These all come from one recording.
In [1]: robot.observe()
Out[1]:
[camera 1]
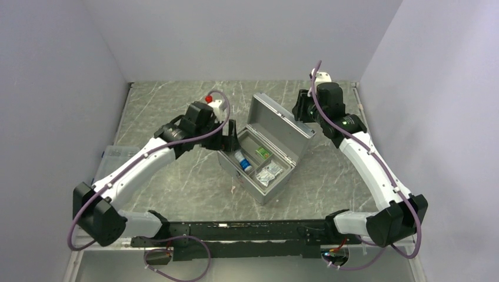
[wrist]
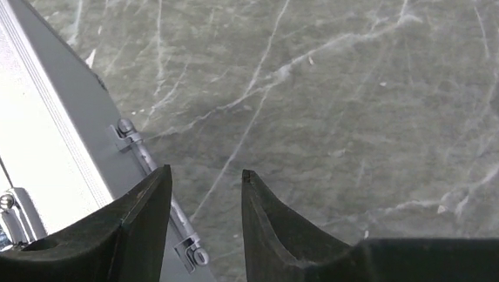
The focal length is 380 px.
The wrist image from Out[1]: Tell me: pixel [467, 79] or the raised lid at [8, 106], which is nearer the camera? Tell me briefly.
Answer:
The raised lid at [8, 106], by the look of it.
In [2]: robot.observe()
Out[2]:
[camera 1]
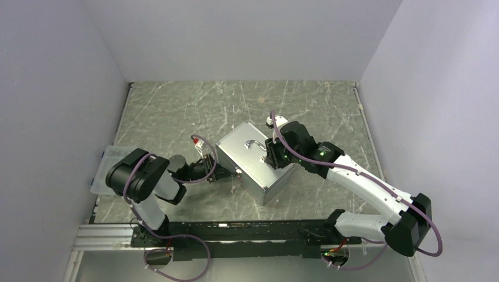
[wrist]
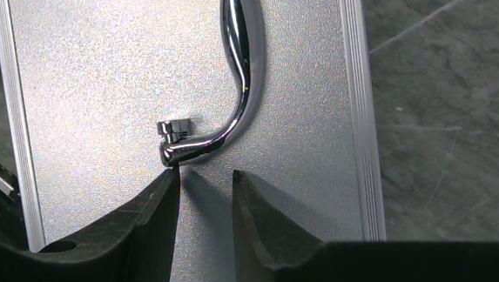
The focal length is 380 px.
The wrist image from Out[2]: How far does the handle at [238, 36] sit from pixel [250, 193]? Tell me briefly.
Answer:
Looks like 5.9 cm.
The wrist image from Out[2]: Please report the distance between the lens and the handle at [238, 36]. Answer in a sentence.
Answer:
That's 13.9 cm.
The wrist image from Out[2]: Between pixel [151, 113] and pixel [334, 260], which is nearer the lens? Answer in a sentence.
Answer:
I'd say pixel [334, 260].
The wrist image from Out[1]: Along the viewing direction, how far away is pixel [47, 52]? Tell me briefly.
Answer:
Looks like 16.1 cm.
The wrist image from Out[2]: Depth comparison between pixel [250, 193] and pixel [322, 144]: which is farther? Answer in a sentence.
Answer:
Pixel [322, 144] is further away.
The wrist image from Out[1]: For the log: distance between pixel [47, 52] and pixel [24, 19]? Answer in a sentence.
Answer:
It's about 1.7 cm.
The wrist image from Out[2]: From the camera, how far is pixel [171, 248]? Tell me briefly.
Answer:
About 12.6 cm from the camera.
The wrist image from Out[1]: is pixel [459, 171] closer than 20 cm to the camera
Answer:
no
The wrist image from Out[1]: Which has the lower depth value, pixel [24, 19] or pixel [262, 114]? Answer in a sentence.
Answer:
Pixel [24, 19] is the nearer one.
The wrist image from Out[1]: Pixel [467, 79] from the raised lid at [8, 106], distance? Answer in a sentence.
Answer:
They're about 40.1 cm apart.
